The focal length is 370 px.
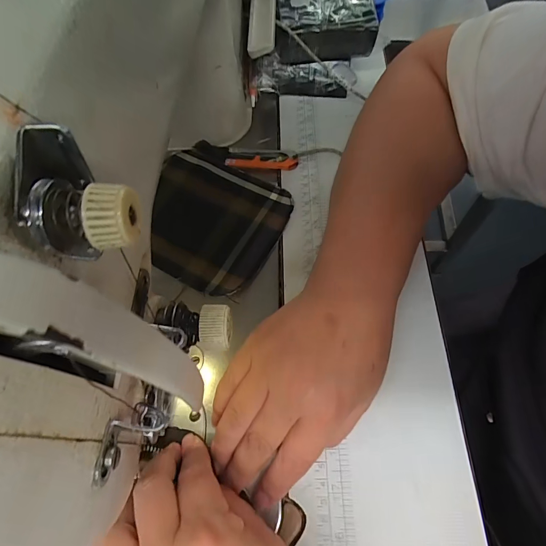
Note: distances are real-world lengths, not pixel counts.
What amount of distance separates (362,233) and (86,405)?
20.7 cm

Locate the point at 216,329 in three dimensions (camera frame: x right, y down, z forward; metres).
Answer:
(-0.023, 0.024, 0.155)

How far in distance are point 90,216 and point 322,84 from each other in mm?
355

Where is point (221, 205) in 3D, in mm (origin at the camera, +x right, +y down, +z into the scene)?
(-47, -61, 339)

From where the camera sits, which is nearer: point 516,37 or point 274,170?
point 516,37

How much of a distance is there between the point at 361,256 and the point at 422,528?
0.172 m

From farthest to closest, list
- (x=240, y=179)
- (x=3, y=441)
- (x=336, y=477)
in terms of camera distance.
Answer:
1. (x=240, y=179)
2. (x=336, y=477)
3. (x=3, y=441)

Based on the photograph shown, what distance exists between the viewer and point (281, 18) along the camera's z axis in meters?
0.334

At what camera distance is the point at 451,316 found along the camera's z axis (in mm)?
432

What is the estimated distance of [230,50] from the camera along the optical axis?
12.14 inches

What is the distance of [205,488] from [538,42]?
0.327m

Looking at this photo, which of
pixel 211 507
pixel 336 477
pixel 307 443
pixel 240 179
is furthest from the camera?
pixel 240 179

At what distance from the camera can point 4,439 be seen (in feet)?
0.264

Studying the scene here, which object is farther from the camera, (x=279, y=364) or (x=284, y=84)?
(x=284, y=84)

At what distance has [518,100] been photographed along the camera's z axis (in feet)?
0.794

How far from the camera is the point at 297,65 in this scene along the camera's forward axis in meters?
0.366

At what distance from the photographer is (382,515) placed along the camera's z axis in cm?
23.2

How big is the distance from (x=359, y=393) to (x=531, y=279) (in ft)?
0.612

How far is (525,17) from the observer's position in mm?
252

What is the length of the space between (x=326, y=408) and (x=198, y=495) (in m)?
0.080

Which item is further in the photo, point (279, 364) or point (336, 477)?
point (336, 477)

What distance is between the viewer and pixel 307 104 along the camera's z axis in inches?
15.09

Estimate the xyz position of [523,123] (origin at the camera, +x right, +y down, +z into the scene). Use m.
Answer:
(0.163, -0.097, 0.243)
